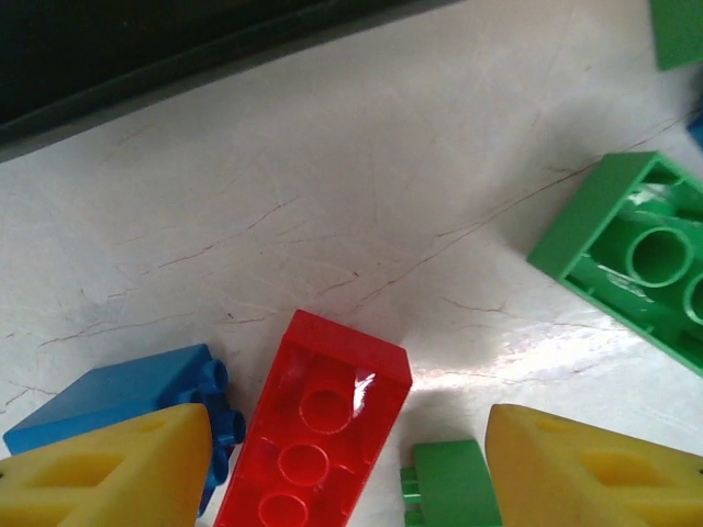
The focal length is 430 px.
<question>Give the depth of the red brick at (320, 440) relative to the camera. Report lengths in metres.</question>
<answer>Approximately 0.106 metres.</answer>
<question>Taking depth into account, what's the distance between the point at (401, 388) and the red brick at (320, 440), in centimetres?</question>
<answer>They're about 2.5 centimetres apart.</answer>
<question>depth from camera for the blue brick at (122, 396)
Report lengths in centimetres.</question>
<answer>Close to 10.1 centimetres.</answer>
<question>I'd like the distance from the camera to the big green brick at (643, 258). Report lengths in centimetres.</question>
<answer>9.6 centimetres from the camera.</answer>
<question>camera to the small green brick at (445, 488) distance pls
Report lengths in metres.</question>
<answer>The camera is 0.109 metres from the small green brick at (445, 488).</answer>
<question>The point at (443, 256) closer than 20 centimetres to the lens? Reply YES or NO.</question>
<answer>YES</answer>
